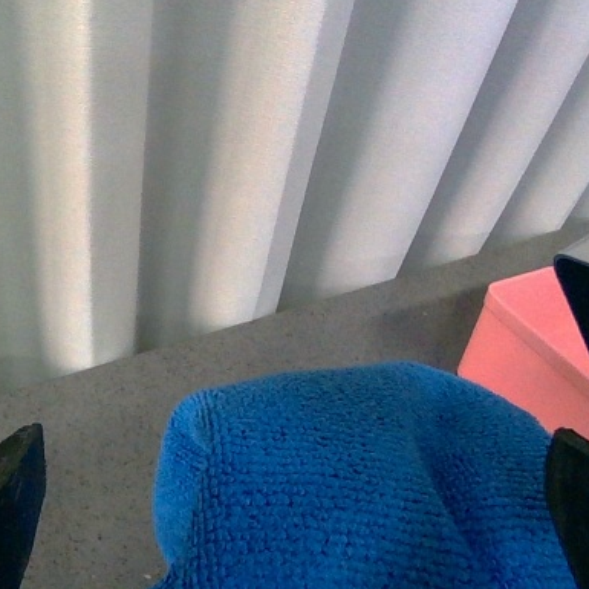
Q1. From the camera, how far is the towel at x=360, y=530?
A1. 3.8 inches

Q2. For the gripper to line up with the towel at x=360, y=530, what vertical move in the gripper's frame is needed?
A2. Down 0.3 inches

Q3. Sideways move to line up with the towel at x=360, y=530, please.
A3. Right 0.4 inches

